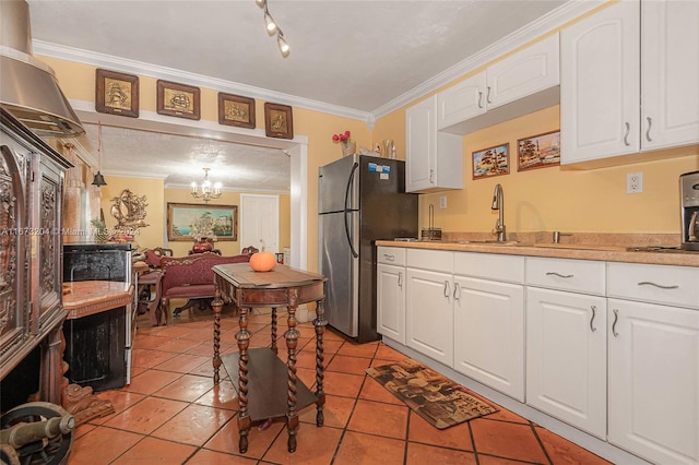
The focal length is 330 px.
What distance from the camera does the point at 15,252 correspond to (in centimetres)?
112

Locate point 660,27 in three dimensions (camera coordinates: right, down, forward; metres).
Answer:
(1.43, -0.94, 1.52)

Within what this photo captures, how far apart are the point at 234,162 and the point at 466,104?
4.58 meters

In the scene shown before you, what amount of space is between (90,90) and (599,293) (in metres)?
3.75

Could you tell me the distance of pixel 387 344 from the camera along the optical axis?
9.83ft

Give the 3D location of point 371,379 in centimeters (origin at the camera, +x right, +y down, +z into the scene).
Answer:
(16, 103, 231)

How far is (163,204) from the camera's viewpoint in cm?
705

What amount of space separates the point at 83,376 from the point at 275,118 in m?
2.68

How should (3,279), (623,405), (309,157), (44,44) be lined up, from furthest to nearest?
(309,157) > (44,44) > (623,405) > (3,279)

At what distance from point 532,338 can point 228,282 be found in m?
1.57

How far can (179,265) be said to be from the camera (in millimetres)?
3938

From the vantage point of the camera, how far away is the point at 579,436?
1580 mm

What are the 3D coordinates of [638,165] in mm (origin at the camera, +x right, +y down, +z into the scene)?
(1626, -378, 1857)

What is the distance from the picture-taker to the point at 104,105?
2.71m

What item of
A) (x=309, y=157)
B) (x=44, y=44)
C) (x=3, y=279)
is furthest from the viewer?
(x=309, y=157)

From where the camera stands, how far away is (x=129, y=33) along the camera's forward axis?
2.41 m

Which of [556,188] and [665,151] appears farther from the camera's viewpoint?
[556,188]

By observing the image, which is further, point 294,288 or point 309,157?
point 309,157

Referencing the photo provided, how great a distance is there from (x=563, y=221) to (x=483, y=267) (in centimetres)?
70

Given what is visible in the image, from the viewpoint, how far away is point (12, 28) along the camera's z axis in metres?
1.88

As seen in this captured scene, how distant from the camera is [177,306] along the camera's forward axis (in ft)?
16.0

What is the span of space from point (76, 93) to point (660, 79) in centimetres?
383
